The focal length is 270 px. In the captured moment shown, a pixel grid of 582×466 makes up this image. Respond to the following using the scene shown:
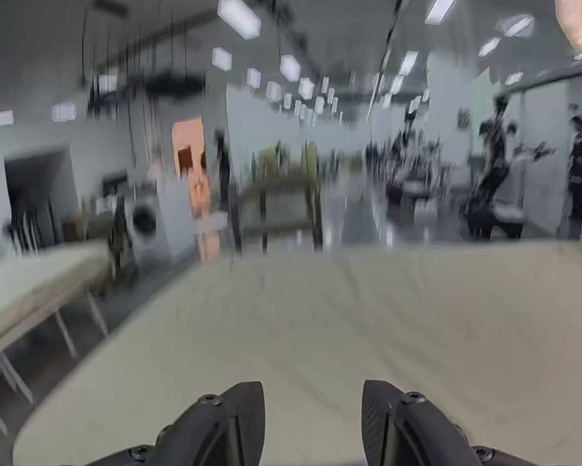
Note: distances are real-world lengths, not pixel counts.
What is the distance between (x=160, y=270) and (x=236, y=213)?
1.052 m

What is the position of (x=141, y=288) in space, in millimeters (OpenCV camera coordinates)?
(-1231, 416, 1977)

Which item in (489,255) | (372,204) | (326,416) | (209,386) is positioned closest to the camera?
(326,416)

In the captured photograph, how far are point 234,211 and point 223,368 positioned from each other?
1.413 m

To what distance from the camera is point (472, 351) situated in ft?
1.382

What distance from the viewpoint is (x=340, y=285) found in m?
0.749

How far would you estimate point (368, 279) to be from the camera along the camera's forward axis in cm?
76.0

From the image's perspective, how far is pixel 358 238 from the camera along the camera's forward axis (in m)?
2.546

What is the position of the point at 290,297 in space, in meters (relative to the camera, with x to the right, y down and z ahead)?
(-0.002, 0.174, 0.723)

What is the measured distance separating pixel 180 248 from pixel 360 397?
2.773m

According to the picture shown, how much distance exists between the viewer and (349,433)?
1.050 ft

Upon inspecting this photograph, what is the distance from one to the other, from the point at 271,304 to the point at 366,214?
2.876m

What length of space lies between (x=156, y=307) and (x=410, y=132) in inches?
163.11

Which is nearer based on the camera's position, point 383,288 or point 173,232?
point 383,288

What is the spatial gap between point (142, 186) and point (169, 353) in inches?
96.84

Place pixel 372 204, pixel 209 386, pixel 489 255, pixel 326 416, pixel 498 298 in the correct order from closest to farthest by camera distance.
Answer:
pixel 326 416, pixel 209 386, pixel 498 298, pixel 489 255, pixel 372 204

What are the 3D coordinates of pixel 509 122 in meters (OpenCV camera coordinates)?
(2.087, -1.167, 1.942)

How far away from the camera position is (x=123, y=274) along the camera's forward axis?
2.310 m

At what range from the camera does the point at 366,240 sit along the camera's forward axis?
2.495 meters

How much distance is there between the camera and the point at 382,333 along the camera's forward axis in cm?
52.9

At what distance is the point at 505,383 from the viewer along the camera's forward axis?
12.88 inches

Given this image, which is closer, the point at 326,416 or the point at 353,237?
the point at 326,416

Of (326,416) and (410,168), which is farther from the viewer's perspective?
(410,168)
